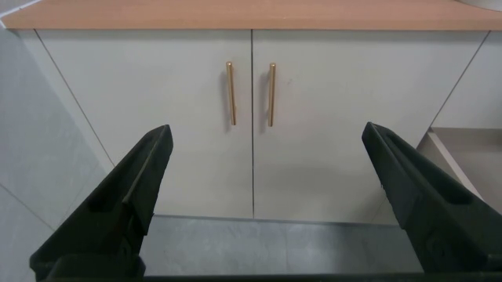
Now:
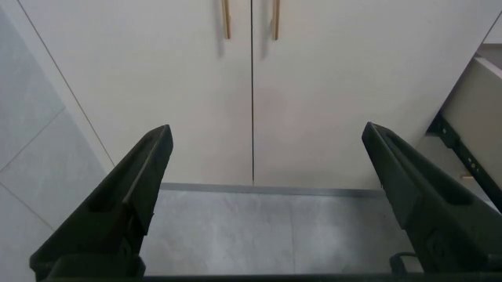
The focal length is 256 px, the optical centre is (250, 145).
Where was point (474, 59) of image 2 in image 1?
[428, 132]
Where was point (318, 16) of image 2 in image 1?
[303, 108]
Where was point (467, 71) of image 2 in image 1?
[424, 142]
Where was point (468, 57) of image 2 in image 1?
[422, 135]
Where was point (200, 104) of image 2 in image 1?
[210, 162]
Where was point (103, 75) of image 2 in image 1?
[131, 141]
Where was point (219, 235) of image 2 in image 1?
[224, 260]
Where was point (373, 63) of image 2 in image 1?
[349, 138]
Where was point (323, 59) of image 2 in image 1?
[309, 134]
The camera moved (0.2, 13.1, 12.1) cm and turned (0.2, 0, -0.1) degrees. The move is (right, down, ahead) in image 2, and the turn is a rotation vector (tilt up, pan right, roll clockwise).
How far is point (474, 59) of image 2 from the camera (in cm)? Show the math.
In image 1: (428, 132)
Lens distortion: too large to triangulate
Estimated depth ≈ 44.3 cm
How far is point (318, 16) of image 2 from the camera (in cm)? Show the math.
In image 1: (303, 108)
Lens distortion: small
Corrected for the turn = (303, 108) rotated by (-0.2, 0, 0.1) degrees = (303, 109)
Disparity in y = 109 − 16 = 93 px
Pixels from centre = 109 − 145 = -36 px
Depth = (focal length × move down − pixels from centre × move ahead) / disparity = (256 × 13.1 − (-36) × 12.1) / 93 = (3353.6 − (-435.6)) / 93 = 3789.2 / 93 = 40.7 cm
